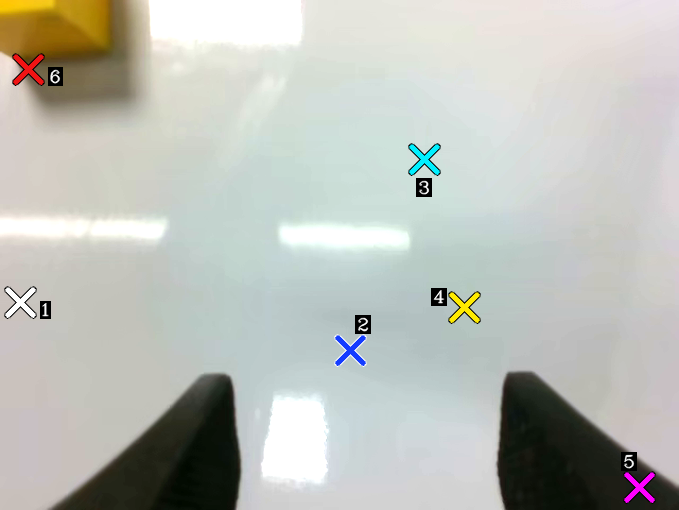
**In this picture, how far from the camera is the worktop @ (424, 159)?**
Around 0.358 m.

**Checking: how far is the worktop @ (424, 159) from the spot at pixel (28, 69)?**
About 0.226 m, straight-line.

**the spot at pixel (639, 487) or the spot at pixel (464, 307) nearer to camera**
The spot at pixel (639, 487) is nearer the lens.

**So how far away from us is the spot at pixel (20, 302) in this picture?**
0.357 m from the camera.

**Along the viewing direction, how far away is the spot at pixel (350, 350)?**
It's 0.355 m away.

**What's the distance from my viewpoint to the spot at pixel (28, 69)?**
0.362 m or so.

